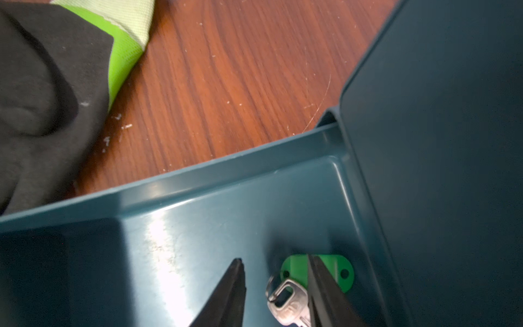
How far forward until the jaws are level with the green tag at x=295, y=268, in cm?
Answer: 1.3 cm
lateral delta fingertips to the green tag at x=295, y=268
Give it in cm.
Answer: right: 1.7 cm
